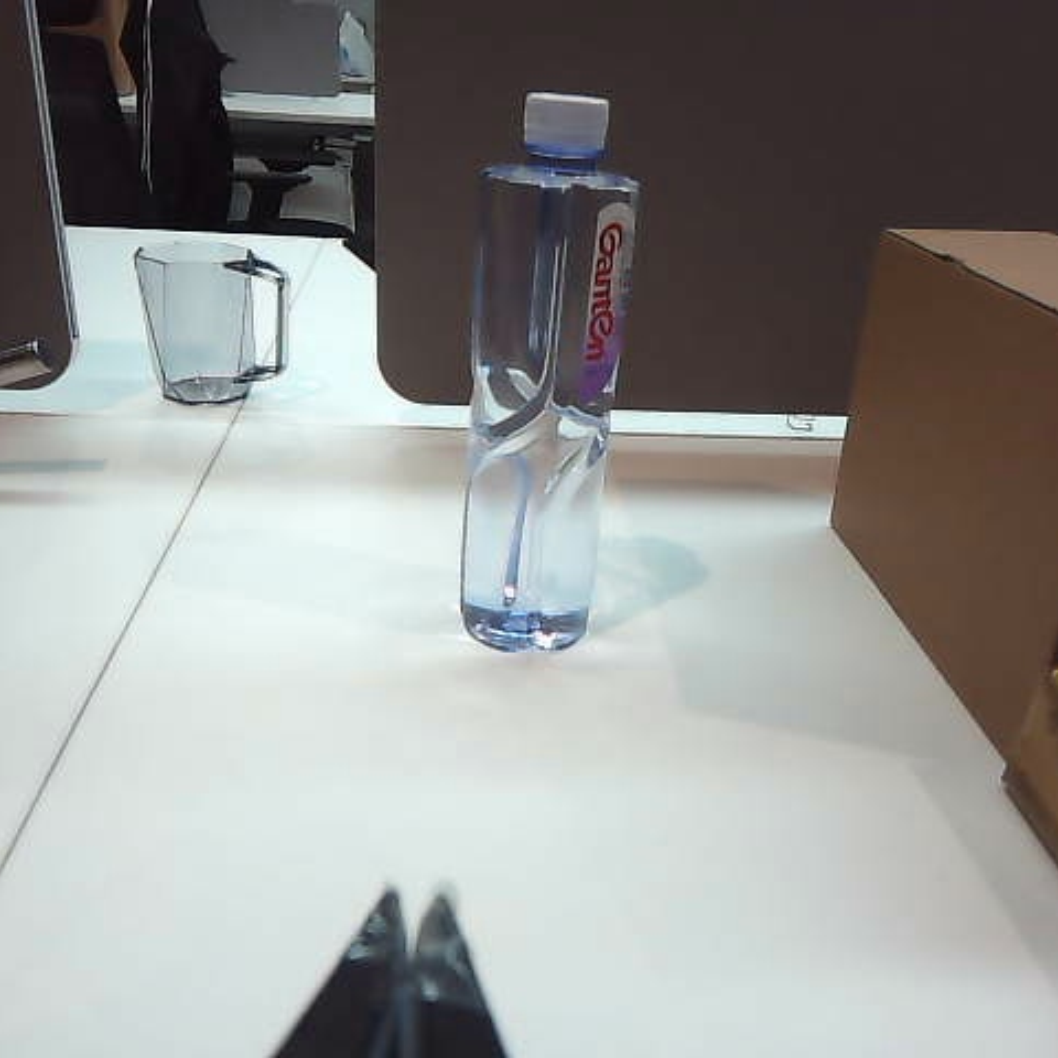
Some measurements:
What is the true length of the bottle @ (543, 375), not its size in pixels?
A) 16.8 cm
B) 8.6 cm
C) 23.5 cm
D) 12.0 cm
C
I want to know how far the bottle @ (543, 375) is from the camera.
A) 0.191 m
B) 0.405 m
B
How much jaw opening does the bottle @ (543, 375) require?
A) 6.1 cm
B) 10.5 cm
A
